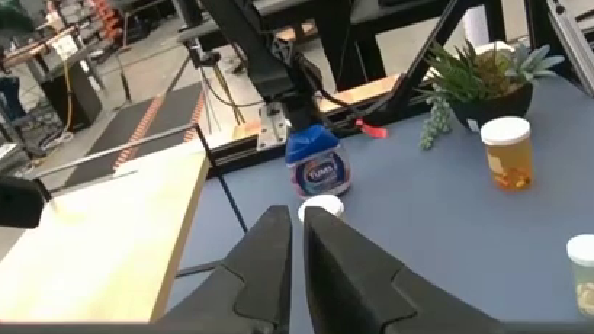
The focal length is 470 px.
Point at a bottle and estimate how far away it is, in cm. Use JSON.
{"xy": [315, 156], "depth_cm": 57.0}
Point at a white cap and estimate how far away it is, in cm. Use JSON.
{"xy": [590, 249], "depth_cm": 32.1}
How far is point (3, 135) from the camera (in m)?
3.968
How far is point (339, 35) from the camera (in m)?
1.112
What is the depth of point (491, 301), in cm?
38.3
